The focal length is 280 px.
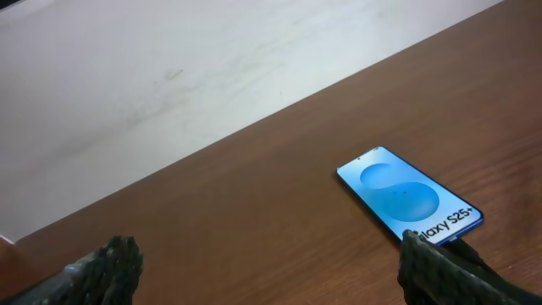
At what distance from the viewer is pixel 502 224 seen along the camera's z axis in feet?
0.78

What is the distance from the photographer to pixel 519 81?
38.3cm

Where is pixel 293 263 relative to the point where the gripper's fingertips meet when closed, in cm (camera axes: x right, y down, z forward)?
(2.4, 8.3, 19.7)

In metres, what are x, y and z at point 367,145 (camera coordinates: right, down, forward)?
(0.142, -0.012, 0.404)

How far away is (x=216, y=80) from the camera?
1.881 feet

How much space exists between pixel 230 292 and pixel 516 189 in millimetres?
302

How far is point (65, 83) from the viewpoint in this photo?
0.52m

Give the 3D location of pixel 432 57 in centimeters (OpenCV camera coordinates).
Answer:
(32.4, -19.3, 54.9)

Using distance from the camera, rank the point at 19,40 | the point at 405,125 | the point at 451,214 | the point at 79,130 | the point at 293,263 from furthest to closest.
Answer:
the point at 79,130, the point at 19,40, the point at 405,125, the point at 293,263, the point at 451,214

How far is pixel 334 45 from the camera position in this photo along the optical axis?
0.60 meters

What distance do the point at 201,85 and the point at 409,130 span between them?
0.40 metres

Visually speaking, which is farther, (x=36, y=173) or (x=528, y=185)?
(x=36, y=173)

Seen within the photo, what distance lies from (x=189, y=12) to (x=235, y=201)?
36.0cm

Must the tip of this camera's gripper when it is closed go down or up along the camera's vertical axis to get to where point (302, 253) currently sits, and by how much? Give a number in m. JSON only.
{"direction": "down", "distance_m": 0.075}

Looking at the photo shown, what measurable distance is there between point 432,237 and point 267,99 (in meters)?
0.45

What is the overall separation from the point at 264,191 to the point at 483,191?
26.4 centimetres

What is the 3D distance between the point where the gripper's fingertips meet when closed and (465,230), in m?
0.23

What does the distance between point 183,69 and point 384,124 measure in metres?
0.39

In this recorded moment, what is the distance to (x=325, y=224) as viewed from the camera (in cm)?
31.7

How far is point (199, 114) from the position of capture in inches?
23.54

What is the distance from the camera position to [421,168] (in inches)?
12.88

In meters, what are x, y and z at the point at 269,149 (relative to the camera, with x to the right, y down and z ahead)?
(-0.003, -0.007, 0.507)

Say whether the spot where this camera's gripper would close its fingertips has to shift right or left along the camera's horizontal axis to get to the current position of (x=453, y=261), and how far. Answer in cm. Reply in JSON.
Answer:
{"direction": "right", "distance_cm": 4.9}

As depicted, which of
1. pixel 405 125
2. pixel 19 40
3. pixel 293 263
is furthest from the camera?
pixel 19 40

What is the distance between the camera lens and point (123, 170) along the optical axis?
61.5 centimetres

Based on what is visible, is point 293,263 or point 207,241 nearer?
point 293,263
